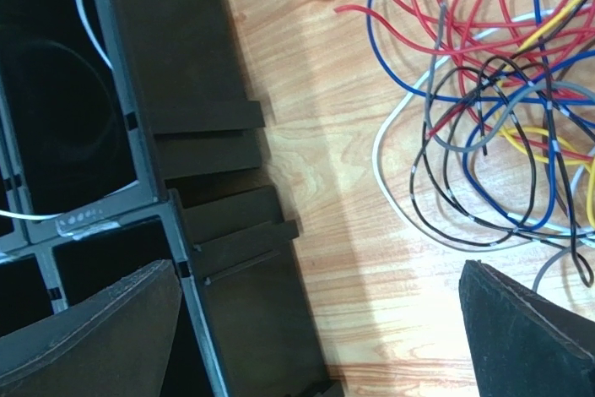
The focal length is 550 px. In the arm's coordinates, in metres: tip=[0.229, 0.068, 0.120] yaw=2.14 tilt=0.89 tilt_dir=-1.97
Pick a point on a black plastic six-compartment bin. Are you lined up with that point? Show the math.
Black plastic six-compartment bin: at (62, 136)
Spot straight below the gripper: (461, 208)
Gap right in the picture: about -0.220 m
Gap up in the picture: about 0.028 m
Picture right, in the arm's axes = (cos(yaw), sin(yaw)) = (cos(2.14), sin(2.14)) = (-0.539, 0.842)
Picture up, in the arm's axes = (-sin(yaw), cos(yaw)) = (-0.842, -0.539)
Move = gap right * picture right + gap up * picture up = -0.220 * (-0.539, 0.842) + 0.028 * (-0.842, -0.539) = (0.095, -0.200) m
Goal = tip + move = (0.229, 0.068) + (0.095, -0.200) = (0.324, -0.132) m
Length of the move = sqrt(0.095^2 + (-0.200)^2) = 0.221 m
Lined up (within 0.02 m)? 0.221 >= 0.02, so no
